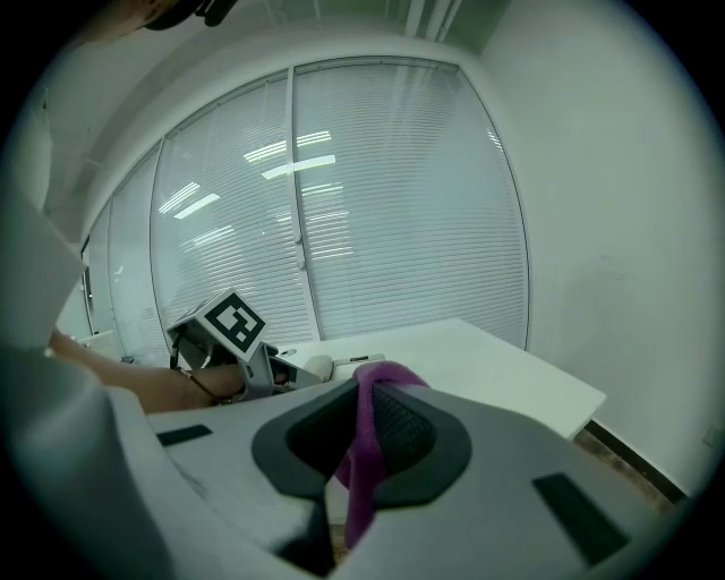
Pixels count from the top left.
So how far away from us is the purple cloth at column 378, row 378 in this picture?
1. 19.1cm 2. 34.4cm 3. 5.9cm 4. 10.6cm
4
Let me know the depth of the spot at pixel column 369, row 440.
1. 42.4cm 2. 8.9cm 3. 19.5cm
2
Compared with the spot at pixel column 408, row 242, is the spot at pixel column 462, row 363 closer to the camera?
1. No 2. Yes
2
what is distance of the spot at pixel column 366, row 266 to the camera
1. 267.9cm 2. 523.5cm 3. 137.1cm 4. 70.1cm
4
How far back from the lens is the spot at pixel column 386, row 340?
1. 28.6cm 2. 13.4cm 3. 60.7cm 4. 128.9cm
3
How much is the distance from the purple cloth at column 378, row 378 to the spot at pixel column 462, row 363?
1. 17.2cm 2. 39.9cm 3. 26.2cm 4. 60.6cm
2
